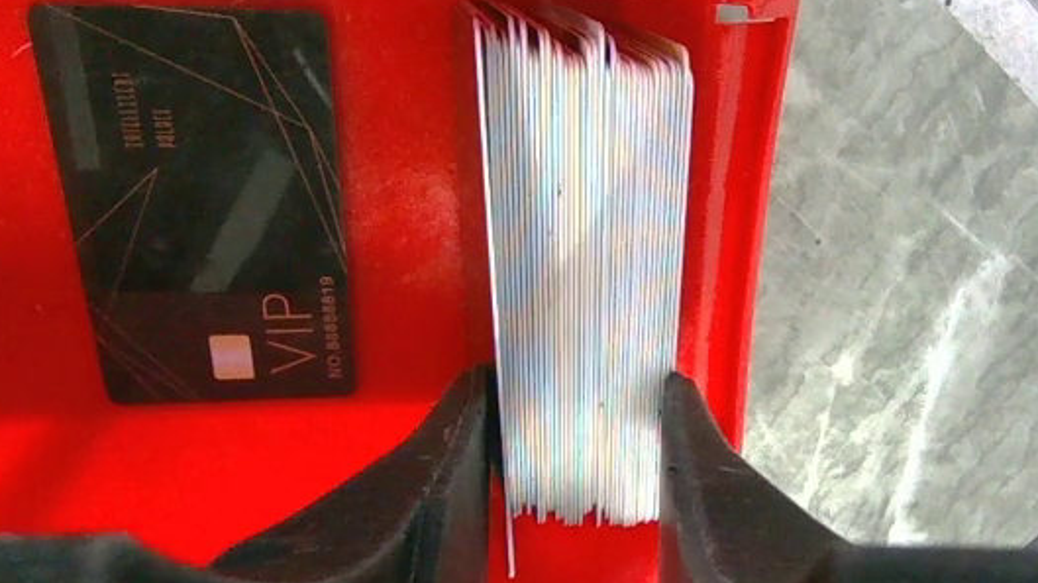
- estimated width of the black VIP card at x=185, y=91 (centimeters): 5
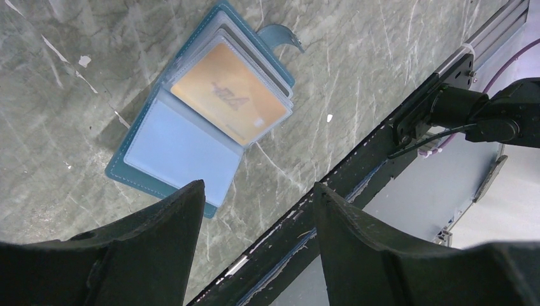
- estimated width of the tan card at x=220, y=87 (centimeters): 5
